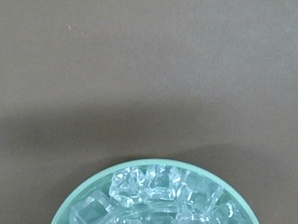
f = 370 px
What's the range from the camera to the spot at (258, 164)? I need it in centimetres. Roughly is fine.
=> 26
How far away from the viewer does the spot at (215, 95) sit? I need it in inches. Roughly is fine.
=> 10
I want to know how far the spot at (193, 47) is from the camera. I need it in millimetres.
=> 256
